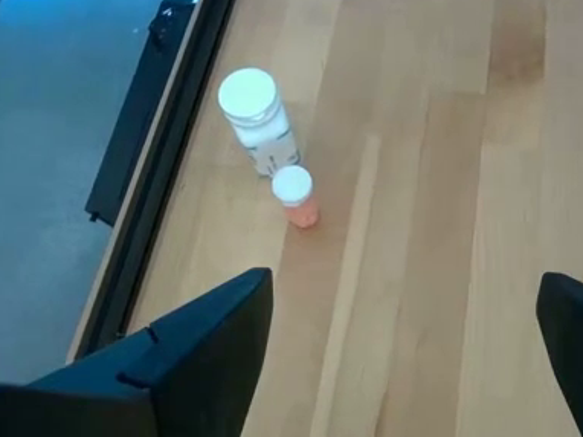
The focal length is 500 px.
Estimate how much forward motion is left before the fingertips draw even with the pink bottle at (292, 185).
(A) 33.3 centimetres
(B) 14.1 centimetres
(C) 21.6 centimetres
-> C
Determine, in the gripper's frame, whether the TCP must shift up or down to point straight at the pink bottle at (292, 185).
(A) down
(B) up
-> A
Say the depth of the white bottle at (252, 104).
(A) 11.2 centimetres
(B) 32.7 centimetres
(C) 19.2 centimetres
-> B
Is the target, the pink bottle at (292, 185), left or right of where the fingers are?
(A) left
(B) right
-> A
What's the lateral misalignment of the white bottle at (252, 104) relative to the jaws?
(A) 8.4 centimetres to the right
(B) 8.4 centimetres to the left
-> B
